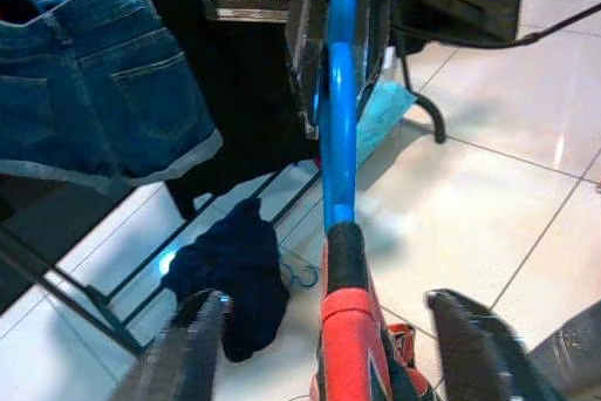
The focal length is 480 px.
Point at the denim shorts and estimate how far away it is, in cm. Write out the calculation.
Location: (83, 95)
Endpoints: (62, 4), (100, 189)
Apparent size = √((100 − 62)² + (189 − 4)²) = 189 px
True size ≈ 29.2 cm
Depth = focal length × true size ÷ apparent size = 480 × 29.2 ÷ 189 = 74.2 cm
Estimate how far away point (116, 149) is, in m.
0.79
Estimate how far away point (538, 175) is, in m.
1.17
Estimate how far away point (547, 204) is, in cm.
111.2
